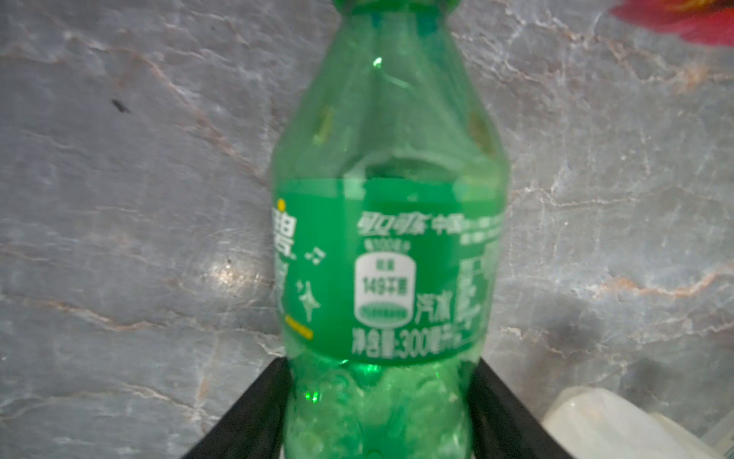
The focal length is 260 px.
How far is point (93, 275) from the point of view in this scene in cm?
9.4

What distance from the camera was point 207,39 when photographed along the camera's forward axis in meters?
0.085

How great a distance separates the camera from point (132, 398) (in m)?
0.107

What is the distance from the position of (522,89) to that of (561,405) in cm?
13.6

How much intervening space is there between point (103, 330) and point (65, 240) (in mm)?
34

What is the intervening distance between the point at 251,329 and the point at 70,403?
0.073 meters

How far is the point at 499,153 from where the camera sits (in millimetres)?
111

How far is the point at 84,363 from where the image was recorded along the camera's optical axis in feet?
0.329

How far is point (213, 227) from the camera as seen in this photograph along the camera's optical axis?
0.322ft

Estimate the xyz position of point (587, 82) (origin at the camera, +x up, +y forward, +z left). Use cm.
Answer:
(5.9, 11.3, -9.5)

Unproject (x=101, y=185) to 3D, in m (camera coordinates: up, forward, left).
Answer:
(0.013, 0.089, 0.093)

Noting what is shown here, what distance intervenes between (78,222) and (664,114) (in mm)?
250

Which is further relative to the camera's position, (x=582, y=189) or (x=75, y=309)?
(x=582, y=189)

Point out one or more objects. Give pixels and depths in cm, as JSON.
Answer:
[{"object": "grey table", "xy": [118, 198], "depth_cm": 9.0}]

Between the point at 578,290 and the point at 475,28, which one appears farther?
the point at 578,290

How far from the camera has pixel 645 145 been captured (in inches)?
4.95

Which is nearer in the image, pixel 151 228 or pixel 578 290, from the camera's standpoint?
pixel 151 228

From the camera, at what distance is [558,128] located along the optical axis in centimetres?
11.5
